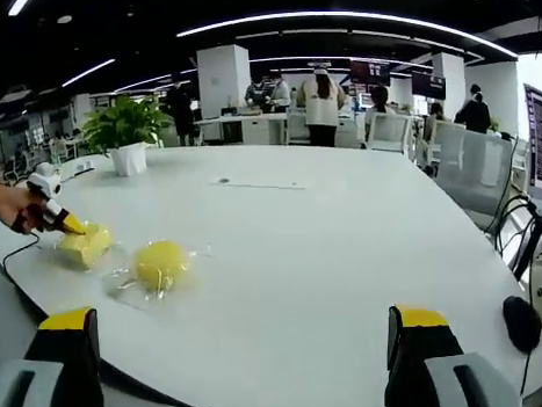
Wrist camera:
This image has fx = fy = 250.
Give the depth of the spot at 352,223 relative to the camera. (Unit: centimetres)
~49.0 centimetres
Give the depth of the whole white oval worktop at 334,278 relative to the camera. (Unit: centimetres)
~33.3 centimetres
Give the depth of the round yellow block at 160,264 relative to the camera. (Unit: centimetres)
~30.6 centimetres
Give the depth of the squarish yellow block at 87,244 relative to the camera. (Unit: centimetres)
~34.7 centimetres
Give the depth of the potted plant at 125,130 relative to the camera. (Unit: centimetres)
~77.9 centimetres
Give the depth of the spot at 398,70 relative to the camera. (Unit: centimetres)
~505.6 centimetres
